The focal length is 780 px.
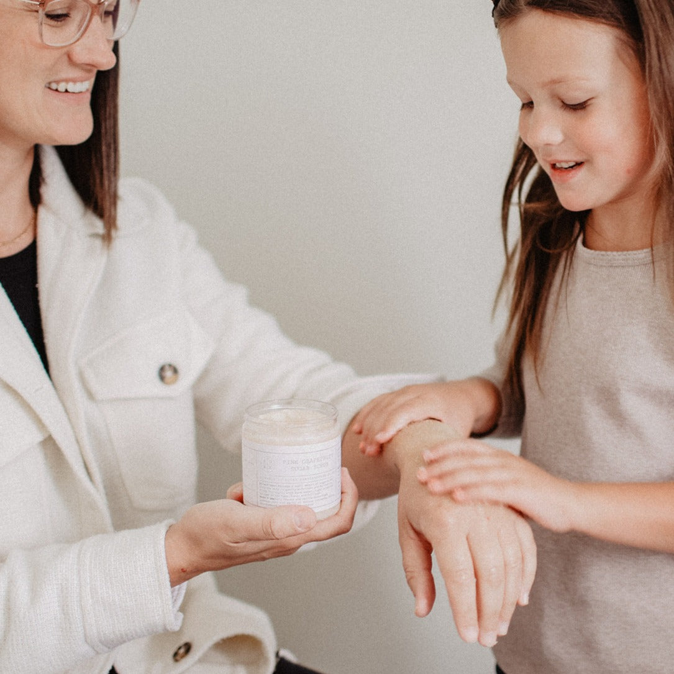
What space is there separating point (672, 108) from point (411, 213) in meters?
0.69

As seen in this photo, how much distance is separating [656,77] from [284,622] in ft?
4.33

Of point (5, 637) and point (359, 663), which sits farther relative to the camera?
point (359, 663)

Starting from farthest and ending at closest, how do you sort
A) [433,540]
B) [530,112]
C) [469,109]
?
[469,109] > [530,112] > [433,540]

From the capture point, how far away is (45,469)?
104 centimetres

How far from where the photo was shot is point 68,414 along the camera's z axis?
3.49 feet

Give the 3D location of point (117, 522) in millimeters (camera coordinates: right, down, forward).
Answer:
(-328, 278, 1167)

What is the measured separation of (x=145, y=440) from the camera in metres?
1.17

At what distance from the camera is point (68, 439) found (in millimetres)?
1030

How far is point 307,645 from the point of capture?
66.9 inches

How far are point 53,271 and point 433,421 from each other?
1.89 feet

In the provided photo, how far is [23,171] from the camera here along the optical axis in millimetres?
1145

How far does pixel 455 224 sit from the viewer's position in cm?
152

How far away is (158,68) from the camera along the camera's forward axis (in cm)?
150

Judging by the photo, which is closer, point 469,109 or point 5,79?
point 5,79

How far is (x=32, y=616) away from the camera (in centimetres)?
85

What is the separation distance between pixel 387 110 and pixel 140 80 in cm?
48

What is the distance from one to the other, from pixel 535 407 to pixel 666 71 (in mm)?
461

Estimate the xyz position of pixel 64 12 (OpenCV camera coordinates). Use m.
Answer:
(-0.35, -0.42, 1.01)

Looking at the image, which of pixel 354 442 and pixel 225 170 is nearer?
pixel 354 442

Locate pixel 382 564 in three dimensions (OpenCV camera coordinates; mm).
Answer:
(97, 481, 1650)

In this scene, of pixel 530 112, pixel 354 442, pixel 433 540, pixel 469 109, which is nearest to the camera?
pixel 433 540

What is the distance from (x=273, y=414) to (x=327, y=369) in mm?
397
